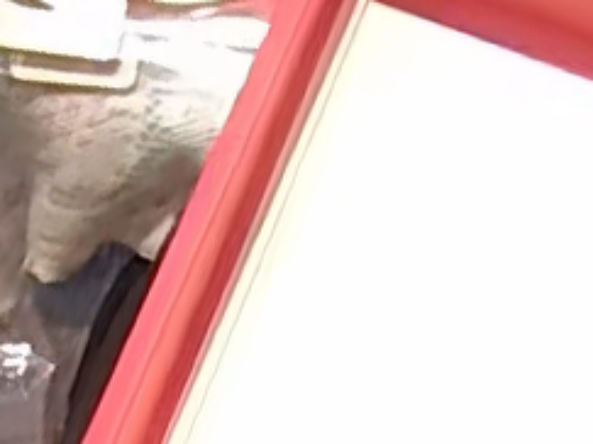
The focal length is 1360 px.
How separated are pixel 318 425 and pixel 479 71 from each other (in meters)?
0.154

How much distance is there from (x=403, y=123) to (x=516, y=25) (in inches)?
2.40

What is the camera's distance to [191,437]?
47.3cm

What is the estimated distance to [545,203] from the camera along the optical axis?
0.537 metres

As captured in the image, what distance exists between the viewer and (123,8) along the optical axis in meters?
0.519

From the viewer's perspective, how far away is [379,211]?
0.513 m

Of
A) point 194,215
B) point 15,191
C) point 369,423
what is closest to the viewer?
point 194,215

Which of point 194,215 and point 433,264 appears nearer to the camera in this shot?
point 194,215

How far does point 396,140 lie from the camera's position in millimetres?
520

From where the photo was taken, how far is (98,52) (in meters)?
0.520

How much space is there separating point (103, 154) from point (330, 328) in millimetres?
114

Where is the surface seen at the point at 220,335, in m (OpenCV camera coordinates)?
(-0.027, 0.040, 0.482)

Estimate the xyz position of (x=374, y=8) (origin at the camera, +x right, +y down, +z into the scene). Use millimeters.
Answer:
(29, -81, 520)

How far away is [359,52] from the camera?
516 millimetres

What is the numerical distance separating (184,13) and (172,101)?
0.034 metres

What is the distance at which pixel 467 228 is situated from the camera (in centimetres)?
52.4

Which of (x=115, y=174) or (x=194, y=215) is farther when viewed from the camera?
(x=115, y=174)

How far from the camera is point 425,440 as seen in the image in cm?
50.5

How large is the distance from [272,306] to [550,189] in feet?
0.411

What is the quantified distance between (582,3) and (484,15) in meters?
0.037

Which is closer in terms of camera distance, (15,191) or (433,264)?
(433,264)

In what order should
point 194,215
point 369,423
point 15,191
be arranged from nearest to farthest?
point 194,215 → point 369,423 → point 15,191

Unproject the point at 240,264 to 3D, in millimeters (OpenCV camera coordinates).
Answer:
(-20, 15, 487)
